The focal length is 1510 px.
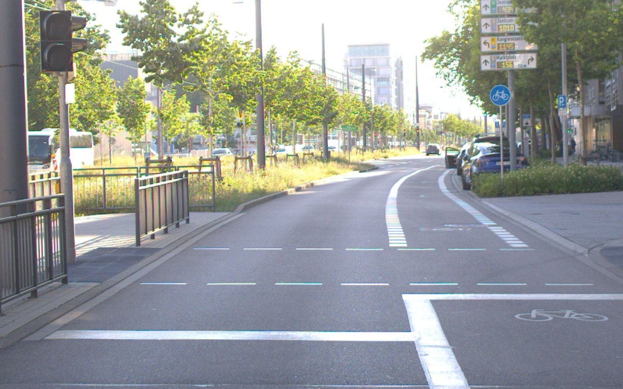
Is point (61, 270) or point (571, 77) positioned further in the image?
point (571, 77)

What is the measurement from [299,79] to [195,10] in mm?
31059

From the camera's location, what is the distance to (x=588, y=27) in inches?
1709

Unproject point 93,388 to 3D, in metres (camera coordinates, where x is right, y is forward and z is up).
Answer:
(-1.33, 9.30, -1.18)

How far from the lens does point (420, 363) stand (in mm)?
10412

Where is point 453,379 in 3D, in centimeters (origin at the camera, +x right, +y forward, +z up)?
(92, 980, -119)

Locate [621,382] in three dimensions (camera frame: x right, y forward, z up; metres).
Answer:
(1.97, 9.60, -1.18)

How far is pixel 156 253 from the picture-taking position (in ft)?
64.5

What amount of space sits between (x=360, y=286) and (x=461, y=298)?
5.26 feet

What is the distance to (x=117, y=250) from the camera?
20316mm

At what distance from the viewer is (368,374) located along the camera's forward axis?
9.80 meters

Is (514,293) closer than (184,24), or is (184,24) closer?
(514,293)

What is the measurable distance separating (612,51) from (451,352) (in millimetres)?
35274

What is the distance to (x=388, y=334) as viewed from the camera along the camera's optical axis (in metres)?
11.9

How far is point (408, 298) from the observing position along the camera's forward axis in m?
14.4

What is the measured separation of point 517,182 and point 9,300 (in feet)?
103

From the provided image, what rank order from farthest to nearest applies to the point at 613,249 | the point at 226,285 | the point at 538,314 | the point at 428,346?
the point at 613,249, the point at 226,285, the point at 538,314, the point at 428,346

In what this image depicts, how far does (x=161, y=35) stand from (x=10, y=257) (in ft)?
70.2

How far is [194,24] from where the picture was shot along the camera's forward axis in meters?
34.6

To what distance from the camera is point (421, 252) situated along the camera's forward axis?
20341 mm

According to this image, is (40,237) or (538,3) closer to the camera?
(40,237)

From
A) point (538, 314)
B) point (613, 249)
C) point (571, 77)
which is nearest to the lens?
point (538, 314)

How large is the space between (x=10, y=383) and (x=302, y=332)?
291cm
